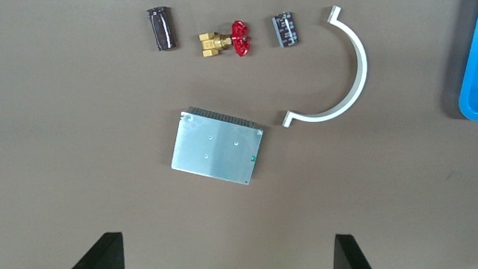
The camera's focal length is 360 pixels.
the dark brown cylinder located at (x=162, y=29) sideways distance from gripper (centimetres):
left 12.1
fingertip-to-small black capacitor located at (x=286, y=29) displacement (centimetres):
right 6.2, up 16.1, forward 37.9
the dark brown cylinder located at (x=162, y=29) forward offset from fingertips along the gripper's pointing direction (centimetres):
38.0
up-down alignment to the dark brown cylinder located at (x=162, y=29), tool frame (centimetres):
up 16.2
